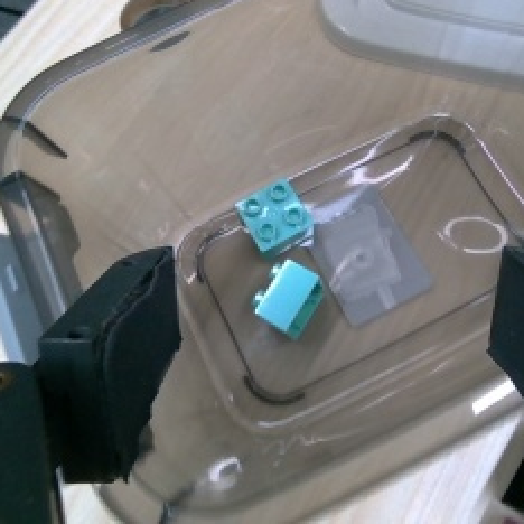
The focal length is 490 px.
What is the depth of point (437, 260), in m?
0.27
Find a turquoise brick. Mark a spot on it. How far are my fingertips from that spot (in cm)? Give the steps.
Where the fingertips would meet: at (336, 287), depth ~ 11.4 cm
Turquoise brick: at (274, 216), depth ~ 25.8 cm
Ahead = object depth - fingertip depth = 25.8 - 11.4 = 14.4 cm
Right of the fingertips ~ -2.1 cm
Down from the fingertips ~ -2.8 cm
Straight-line distance = sqrt(ahead**2 + right**2 + down**2) = sqrt(14.4**2 + (-2.1)**2 + (-2.8)**2) = 14.8 cm
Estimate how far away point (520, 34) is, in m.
0.30
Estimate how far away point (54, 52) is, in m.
0.33
